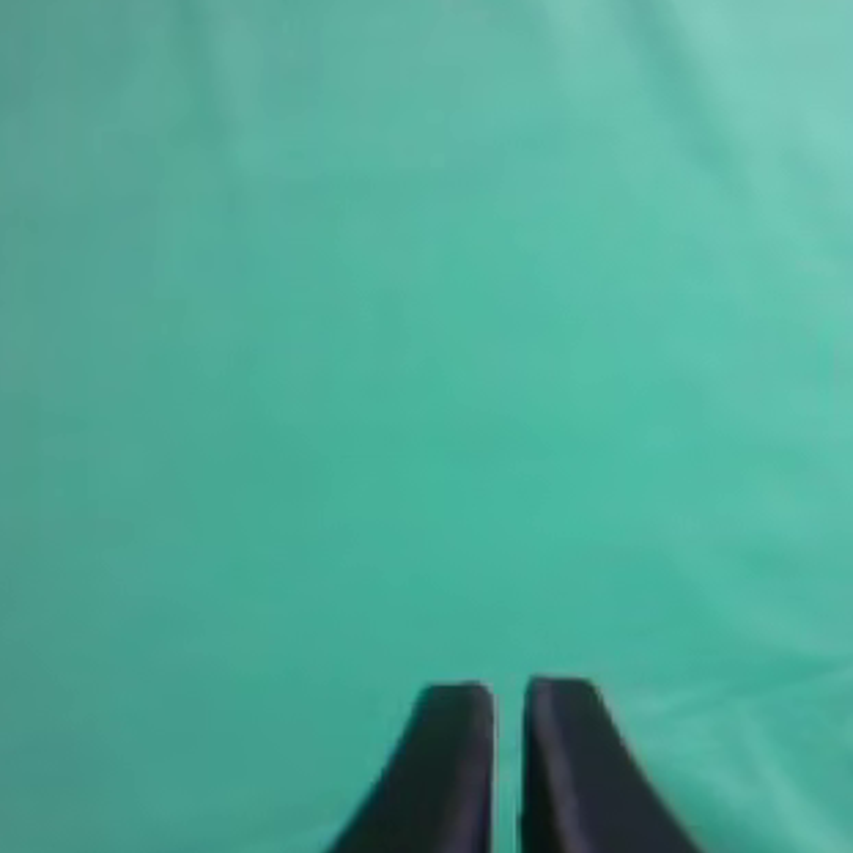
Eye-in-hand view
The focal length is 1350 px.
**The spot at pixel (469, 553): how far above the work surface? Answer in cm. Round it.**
roughly 0 cm

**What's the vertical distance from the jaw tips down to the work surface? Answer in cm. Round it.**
roughly 23 cm

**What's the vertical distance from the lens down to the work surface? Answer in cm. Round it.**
roughly 35 cm

